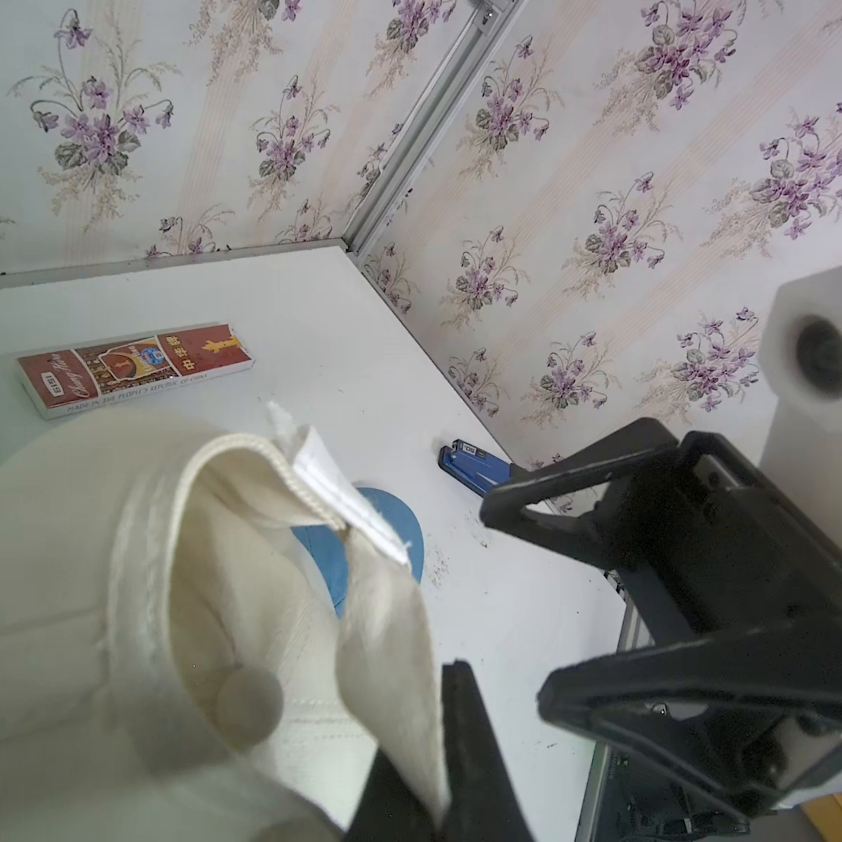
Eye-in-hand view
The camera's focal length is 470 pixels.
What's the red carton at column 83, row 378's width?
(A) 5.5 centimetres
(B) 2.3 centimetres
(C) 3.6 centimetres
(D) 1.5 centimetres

(A)

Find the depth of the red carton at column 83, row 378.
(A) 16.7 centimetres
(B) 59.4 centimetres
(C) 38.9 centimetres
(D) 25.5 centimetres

(C)

